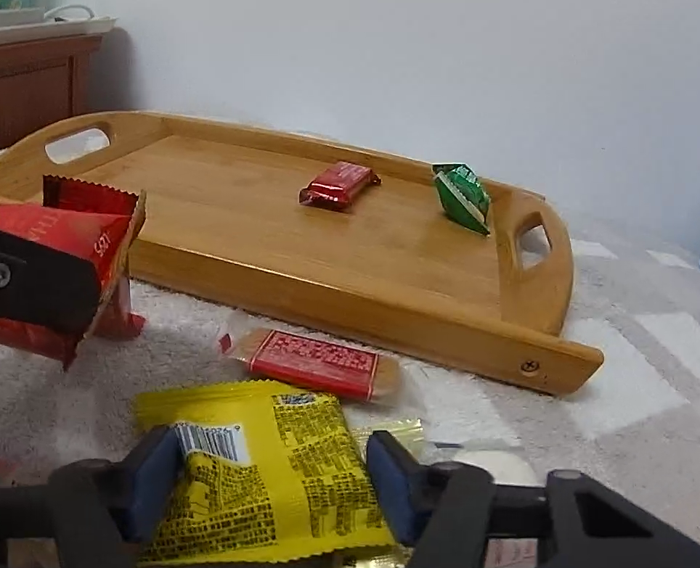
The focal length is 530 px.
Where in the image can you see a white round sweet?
[497,468]

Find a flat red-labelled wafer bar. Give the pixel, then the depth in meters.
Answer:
(316, 362), 0.213 meters

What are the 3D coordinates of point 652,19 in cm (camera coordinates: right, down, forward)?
(38.7, -32.7, 53.9)

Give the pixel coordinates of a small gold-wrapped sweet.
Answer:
[396, 431]

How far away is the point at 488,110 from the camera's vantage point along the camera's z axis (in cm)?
64.6

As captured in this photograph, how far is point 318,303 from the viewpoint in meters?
0.24

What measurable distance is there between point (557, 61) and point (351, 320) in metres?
0.53

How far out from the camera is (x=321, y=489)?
12.5 centimetres

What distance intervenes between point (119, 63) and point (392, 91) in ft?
1.37

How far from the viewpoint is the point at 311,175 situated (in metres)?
0.42

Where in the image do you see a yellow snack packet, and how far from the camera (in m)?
(272, 471), 0.130 m

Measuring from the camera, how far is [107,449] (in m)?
0.17

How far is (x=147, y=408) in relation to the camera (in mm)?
157

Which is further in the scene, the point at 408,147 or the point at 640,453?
the point at 408,147

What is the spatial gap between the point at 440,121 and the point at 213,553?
63.4 cm

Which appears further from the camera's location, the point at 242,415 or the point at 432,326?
the point at 432,326

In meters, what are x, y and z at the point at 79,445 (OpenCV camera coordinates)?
(-0.094, 0.057, 0.168)

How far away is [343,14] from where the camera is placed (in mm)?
635

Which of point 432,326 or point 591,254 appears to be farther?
point 591,254

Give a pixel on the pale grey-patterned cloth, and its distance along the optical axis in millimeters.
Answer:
[642,427], 229 millimeters

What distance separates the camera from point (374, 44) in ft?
2.11

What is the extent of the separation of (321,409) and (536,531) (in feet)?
0.28
